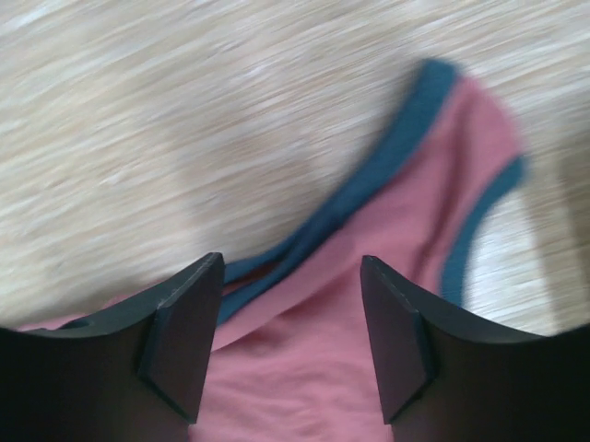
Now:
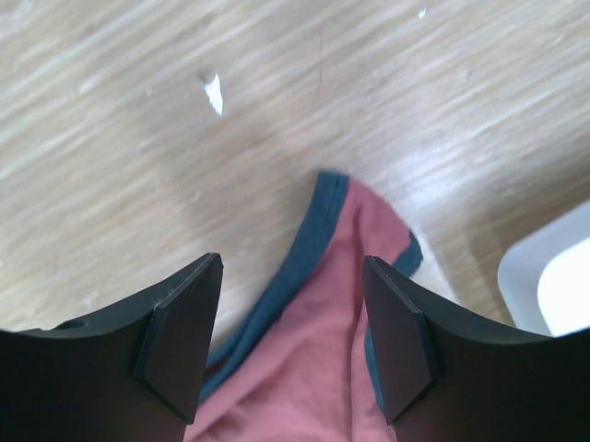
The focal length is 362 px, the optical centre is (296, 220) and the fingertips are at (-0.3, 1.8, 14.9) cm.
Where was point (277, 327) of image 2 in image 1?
[344, 233]
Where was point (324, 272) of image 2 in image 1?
[410, 174]
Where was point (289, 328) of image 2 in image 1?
[357, 235]
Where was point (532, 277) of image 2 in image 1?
out of view
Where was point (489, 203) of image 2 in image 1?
out of view
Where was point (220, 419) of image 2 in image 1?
[260, 329]
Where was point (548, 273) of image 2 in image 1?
out of view
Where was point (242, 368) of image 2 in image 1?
[293, 277]
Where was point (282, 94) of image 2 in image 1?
out of view
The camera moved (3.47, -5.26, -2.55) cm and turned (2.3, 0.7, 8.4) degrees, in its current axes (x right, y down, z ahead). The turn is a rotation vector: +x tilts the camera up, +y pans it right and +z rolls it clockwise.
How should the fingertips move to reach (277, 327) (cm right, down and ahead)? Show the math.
Match in image 1: (344, 233)
Lens distortion: small
Without the rotation = (344, 233) rotated by (-2.3, -0.7, -8.4) degrees = (342, 241)
Disparity in y = 241 - 327 = -86 px
Pixels from centre = 241 - 220 = 21 px
Depth = (focal length * move down - pixels from centre * move ahead) / disparity = (362 * (-5.26) - 21 * (-2.55)) / (-86) = (-1904.12 - (-53.55)) / (-86) = -1850.57 / (-86) = 21.5 cm
Right of the camera = (x - centre x) * depth / focal length = (277 - 296) * 21.5 / 362 = -1.1 cm
Down from the camera = (y - centre y) * depth / focal length = (327 - 220) * 21.5 / 362 = 6.4 cm
From the fingertips = (right, down, depth) - fingertips = (-1.1, 6.4, 21.5) - (-0.3, 1.8, 14.9) = (-0.8, 4.6, 6.6) cm
If I closed now, would that point be between the fingertips? no
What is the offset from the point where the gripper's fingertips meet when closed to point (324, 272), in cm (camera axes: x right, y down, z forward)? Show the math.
Match in image 1: (410, 174)
Lens distortion: small
Without the rotation = (410, 174) rotated by (-2.3, -0.7, -8.4) degrees = (398, 173)
Disparity in y = 173 - 272 = -99 px
Pixels from centre = 173 - 220 = -47 px
Depth = (focal length * move down - pixels from centre * move ahead) / disparity = (362 * (-5.26) - (-47) * (-2.55)) / (-99) = (-1904.12 - 119.85) / (-99) = -2023.97 / (-99) = 20.4 cm
Right of the camera = (x - centre x) * depth / focal length = (324 - 296) * 20.4 / 362 = 1.6 cm
Down from the camera = (y - centre y) * depth / focal length = (272 - 220) * 20.4 / 362 = 2.9 cm
From the fingertips = (right, down, depth) - fingertips = (1.6, 2.9, 20.4) - (-0.3, 1.8, 14.9) = (1.9, 1.1, 5.5) cm
If I closed now, would that point be between the fingertips? no
